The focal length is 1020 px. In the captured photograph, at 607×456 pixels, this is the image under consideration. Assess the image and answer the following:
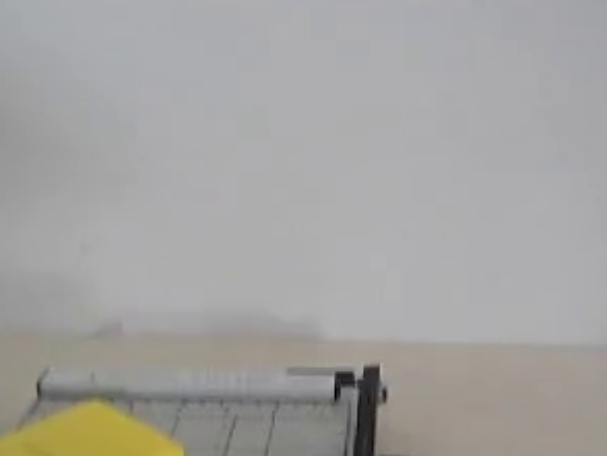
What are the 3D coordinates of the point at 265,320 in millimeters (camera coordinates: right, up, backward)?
(-27, -65, -714)

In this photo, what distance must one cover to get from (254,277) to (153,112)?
0.131m

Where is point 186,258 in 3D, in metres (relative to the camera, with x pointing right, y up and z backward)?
(-0.080, -0.021, -0.705)

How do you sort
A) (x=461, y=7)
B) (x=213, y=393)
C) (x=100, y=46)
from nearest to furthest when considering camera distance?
1. (x=213, y=393)
2. (x=461, y=7)
3. (x=100, y=46)

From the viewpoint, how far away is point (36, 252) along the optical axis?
718 mm

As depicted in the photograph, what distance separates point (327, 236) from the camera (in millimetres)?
684

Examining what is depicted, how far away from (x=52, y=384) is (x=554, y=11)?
36.3 centimetres

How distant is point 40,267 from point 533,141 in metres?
0.348

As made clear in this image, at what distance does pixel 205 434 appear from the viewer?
52.4 centimetres

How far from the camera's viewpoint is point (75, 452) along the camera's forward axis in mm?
402

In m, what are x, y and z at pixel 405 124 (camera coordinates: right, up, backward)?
(0.065, 0.066, -0.648)

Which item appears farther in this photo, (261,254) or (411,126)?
(261,254)

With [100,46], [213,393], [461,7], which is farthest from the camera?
[100,46]

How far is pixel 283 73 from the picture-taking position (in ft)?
2.122

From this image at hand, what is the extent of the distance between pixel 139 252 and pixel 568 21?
0.322m

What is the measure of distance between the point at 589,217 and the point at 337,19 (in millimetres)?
206

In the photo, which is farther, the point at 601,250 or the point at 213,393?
the point at 601,250

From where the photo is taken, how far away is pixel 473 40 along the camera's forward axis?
62.3 cm

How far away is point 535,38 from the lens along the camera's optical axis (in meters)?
0.618

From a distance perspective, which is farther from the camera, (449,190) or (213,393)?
(449,190)

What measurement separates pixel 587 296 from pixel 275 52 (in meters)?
0.262

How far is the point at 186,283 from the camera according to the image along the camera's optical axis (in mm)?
712

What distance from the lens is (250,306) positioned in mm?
712
